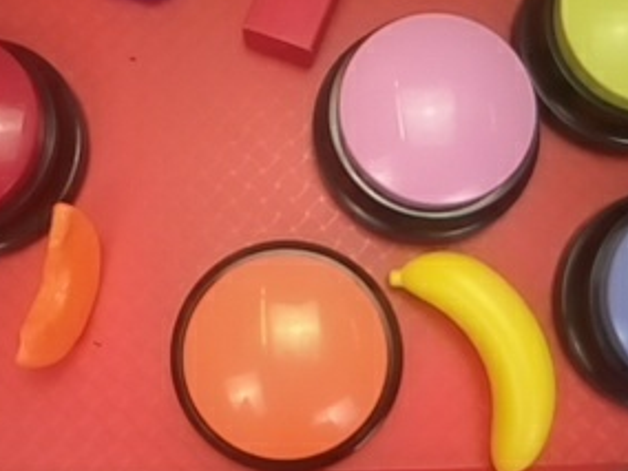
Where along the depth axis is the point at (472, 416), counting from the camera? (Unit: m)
approx. 0.277 m
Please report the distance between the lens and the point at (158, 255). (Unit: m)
approx. 0.287 m
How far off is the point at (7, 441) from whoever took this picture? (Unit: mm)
approx. 275 mm
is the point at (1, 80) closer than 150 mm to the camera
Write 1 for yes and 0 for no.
0
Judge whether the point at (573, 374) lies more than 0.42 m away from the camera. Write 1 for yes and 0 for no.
0
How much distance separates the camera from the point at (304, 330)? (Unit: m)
approx. 0.248 m
